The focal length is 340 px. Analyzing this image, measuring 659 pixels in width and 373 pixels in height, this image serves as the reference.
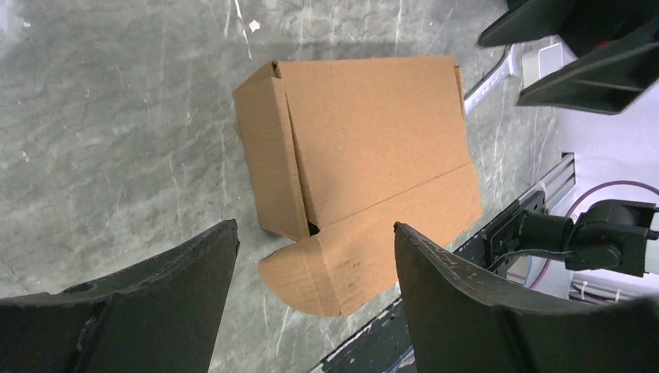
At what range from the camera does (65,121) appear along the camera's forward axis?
0.157 meters

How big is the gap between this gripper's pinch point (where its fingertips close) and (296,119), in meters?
0.062

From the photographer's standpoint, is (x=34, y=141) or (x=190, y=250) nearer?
(x=190, y=250)

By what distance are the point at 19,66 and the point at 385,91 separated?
19.0 centimetres

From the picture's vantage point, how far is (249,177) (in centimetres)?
22.1

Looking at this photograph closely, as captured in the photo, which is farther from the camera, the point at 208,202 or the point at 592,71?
the point at 592,71

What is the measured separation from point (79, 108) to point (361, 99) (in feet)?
0.491

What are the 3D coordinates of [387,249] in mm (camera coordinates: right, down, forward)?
(37, 38, 209)

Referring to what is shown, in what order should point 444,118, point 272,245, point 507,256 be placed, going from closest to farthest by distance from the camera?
point 272,245 < point 444,118 < point 507,256

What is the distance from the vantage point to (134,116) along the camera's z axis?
175mm

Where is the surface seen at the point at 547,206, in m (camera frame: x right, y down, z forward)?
(0.386, 0.031, 0.587)

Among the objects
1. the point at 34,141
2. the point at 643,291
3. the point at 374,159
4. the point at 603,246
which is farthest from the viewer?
the point at 643,291

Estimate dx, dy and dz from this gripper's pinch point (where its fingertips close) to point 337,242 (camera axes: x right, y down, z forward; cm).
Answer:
(1.1, 1.2, 3.8)

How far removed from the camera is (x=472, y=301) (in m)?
0.069

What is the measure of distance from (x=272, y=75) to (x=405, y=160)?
107 mm

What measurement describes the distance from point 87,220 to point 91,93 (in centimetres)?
6.3

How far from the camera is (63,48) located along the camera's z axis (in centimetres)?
15.5

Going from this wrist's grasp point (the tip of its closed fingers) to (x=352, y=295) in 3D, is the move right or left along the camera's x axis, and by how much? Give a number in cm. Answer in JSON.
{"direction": "right", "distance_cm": 1.9}

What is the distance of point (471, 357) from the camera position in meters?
0.070

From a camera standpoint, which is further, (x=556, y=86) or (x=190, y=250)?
(x=556, y=86)

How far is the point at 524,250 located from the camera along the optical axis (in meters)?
0.472

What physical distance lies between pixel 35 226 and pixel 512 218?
510 mm

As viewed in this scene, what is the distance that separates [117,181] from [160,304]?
4.67 inches

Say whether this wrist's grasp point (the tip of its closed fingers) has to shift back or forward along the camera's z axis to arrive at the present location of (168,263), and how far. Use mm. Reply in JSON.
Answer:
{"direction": "back", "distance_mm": 56}

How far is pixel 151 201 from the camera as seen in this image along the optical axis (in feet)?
0.602

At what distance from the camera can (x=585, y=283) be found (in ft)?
2.239

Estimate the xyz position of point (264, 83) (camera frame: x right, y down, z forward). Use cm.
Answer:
(-3.3, -5.5, 17.4)
